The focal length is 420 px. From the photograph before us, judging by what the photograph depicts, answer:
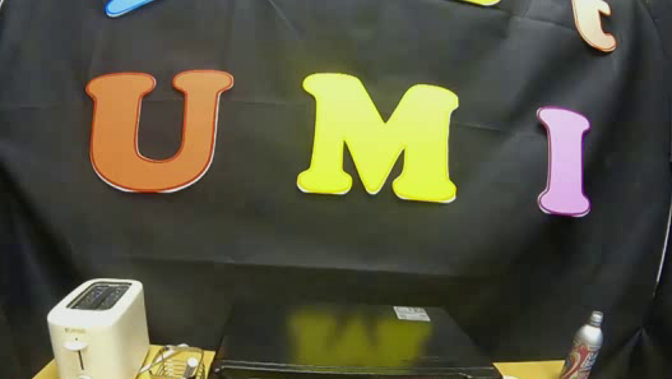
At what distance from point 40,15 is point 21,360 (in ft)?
3.051

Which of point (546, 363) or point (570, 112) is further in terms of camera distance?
point (570, 112)

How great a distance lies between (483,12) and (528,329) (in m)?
0.873

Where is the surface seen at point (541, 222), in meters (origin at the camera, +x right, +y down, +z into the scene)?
(0.474, 0.060, 0.857)

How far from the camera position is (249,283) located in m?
0.776

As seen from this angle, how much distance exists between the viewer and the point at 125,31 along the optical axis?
29.05 inches

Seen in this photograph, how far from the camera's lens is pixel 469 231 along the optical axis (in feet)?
2.759

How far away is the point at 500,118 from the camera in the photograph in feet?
2.852

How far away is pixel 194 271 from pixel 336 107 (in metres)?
0.469

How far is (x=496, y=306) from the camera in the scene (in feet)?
2.761

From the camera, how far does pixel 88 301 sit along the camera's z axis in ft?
1.730

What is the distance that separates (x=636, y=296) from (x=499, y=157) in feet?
2.040

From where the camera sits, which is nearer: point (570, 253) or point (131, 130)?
point (131, 130)

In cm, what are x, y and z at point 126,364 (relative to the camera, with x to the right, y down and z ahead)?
(-31.6, 28.5, 49.8)

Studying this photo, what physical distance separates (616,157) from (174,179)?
1.048m

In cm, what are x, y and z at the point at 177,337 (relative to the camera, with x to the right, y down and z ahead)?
(-33.1, 34.0, 74.8)

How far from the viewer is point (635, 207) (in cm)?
88.3

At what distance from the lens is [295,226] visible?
2.615 ft

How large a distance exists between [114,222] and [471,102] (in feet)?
2.641

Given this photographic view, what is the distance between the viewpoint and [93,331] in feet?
1.494

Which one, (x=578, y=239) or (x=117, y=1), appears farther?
(x=578, y=239)
